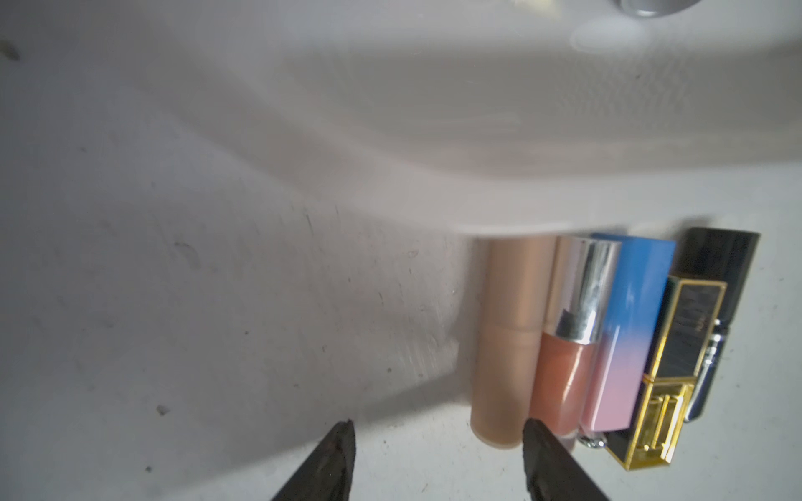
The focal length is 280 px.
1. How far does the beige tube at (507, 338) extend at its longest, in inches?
~2.8 in.
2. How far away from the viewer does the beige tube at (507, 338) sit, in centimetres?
~9.8 cm.
